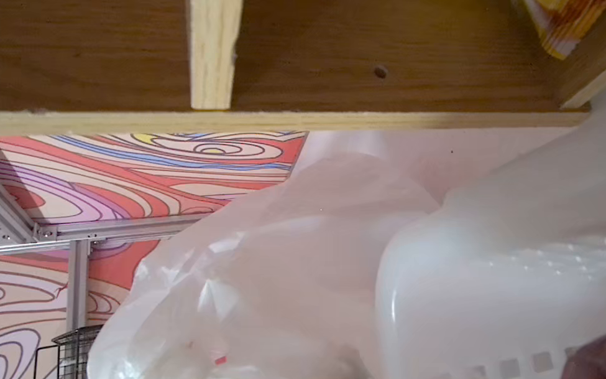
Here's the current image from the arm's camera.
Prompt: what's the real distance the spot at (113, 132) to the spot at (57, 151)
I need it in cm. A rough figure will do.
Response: ~64 centimetres

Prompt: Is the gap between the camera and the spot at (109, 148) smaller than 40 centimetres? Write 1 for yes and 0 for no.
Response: 0

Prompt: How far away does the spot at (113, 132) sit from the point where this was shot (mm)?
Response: I'd say 127 millimetres.

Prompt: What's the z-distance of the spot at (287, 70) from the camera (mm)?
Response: The camera is 136 millimetres from the spot at (287, 70).

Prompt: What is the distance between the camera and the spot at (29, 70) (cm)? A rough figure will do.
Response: The camera is 12 centimetres from the spot at (29, 70).

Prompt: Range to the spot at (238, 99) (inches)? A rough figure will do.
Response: About 5 inches from the camera.

